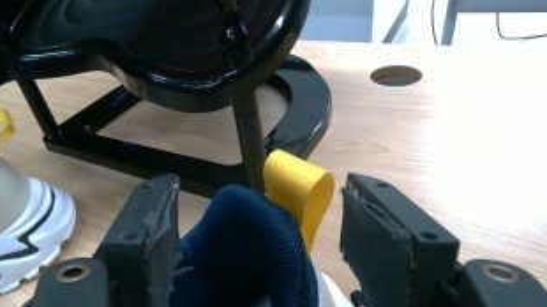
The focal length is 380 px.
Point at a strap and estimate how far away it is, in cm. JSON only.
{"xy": [300, 184], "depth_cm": 12.1}
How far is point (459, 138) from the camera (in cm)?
30.0
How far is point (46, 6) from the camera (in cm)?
36.1
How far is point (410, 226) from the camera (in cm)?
7.4
